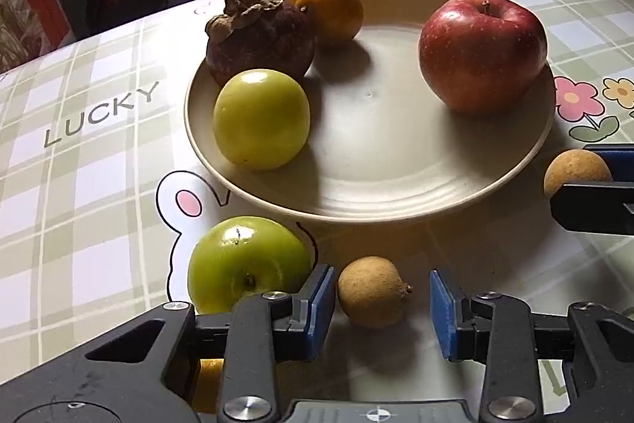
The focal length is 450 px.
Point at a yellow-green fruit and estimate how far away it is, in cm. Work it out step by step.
Position in the image: (262, 119)
Edge pixels: (261, 68), (261, 170)
Apparent size = 170 - 68 = 102 px
Real size ≈ 4.6 cm
Depth = focal length * real size / apparent size = 450 * 4.6 / 102 = 20.3 cm
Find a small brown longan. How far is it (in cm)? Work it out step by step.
Position in the image: (371, 291)
Edge pixels: (350, 262), (394, 323)
Apparent size = sqrt((394 - 350)^2 + (323 - 262)^2) = 75 px
Real size ≈ 2.7 cm
Depth = focal length * real size / apparent size = 450 * 2.7 / 75 = 16.2 cm
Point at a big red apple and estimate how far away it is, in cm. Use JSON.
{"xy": [481, 51], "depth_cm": 19.3}
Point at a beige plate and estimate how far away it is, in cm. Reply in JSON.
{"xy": [388, 196], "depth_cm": 20.6}
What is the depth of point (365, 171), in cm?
21.6
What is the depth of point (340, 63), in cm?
26.8
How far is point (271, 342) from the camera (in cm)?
8.4
